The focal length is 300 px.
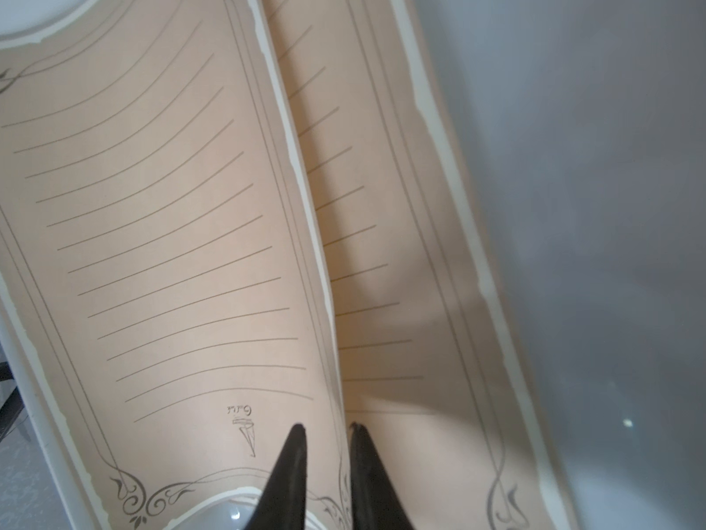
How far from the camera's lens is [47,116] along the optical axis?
0.133 meters

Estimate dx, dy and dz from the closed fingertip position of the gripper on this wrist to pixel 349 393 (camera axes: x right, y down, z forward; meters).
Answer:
(0.006, -0.005, 0.020)

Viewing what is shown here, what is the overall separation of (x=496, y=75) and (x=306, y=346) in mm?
101

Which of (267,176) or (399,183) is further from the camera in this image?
(267,176)

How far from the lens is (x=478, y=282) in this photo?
81 millimetres

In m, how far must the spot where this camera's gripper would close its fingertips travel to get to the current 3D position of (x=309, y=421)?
0.036

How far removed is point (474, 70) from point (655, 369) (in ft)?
0.234

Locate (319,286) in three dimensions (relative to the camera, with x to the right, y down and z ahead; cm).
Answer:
(-1.3, 0.7, 11.0)

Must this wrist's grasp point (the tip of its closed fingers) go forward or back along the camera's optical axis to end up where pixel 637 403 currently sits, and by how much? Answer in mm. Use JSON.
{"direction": "back", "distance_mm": 22}

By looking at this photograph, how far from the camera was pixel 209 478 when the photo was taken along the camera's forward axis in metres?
0.161

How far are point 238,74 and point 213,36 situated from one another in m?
0.017

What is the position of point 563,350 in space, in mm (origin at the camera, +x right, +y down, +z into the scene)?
(50, 19, 77)

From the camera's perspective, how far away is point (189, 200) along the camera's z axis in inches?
5.13

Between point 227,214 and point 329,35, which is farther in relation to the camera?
point 227,214

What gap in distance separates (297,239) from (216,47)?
0.071 metres

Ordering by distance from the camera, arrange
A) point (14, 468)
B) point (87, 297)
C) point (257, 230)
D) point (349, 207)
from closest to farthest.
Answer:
point (349, 207)
point (257, 230)
point (87, 297)
point (14, 468)

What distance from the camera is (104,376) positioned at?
0.485 feet

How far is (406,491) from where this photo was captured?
112mm

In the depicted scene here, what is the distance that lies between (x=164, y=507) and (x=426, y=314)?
183mm

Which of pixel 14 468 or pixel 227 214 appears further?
pixel 14 468

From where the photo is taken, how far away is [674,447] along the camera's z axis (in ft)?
0.235

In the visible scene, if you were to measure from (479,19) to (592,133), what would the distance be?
32 millimetres

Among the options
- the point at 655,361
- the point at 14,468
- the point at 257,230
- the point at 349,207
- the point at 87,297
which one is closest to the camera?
the point at 655,361

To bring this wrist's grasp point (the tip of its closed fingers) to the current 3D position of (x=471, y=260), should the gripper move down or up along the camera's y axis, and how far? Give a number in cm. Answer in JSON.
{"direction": "up", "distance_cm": 5.2}

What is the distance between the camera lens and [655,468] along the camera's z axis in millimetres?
74

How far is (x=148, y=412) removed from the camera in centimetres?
15.3

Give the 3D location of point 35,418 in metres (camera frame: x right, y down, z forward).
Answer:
(-0.162, 0.073, 0.137)
